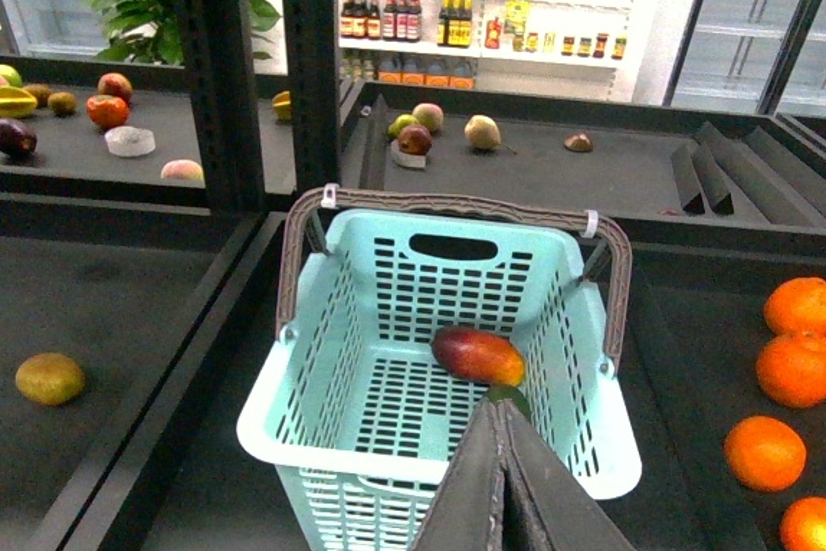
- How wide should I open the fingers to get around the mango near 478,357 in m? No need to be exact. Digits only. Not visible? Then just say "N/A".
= 0.06
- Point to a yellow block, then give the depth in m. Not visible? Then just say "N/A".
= N/A
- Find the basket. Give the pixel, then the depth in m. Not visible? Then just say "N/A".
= 600,452, 0.44 m
